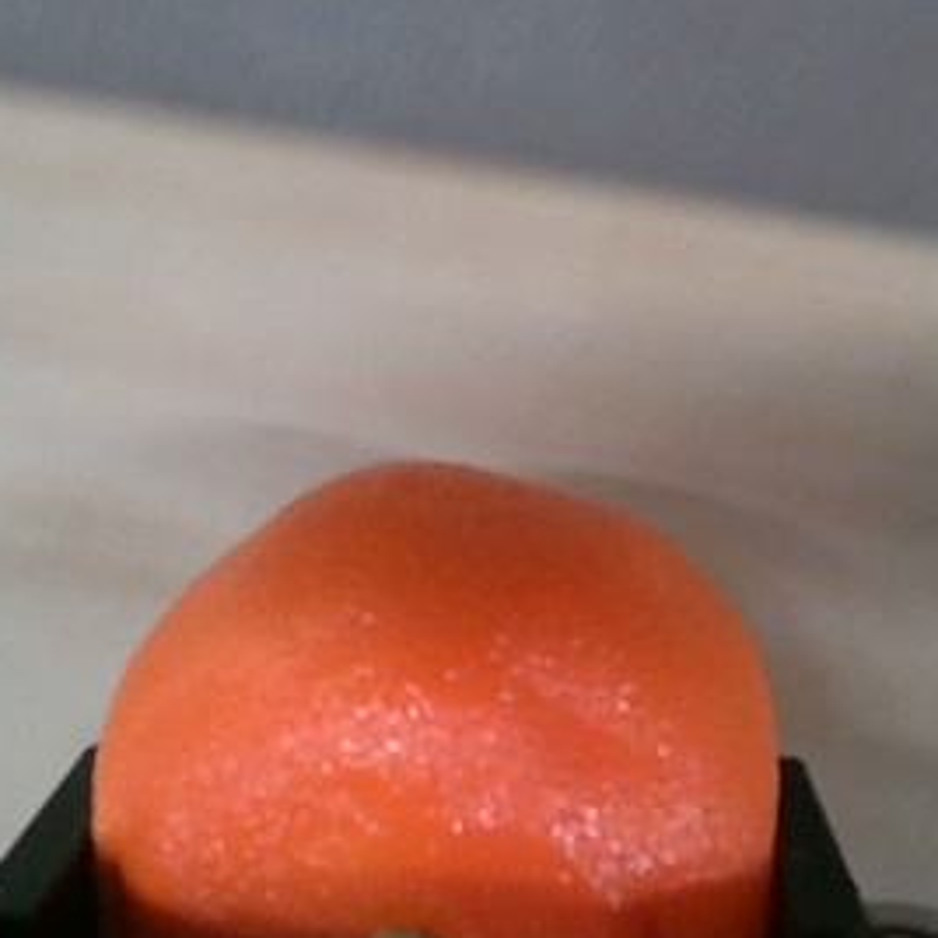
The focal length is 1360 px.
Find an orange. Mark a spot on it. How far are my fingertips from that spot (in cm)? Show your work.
Where the fingertips would meet: pixel (443, 860), depth ≈ 16.4 cm
Orange: pixel (435, 789), depth ≈ 11.9 cm
Ahead = object depth - fingertip depth = 11.9 - 16.4 = -4.5 cm
Right of the fingertips ≈ 0.2 cm
Down from the fingertips ≈ -2.3 cm
Straight-line distance = √(ahead² + right² + down²) = √((-4.5)² + 0.2² + (-2.3)²) = 5.1 cm
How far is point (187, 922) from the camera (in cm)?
12.3
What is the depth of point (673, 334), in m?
0.180
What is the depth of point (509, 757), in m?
0.120
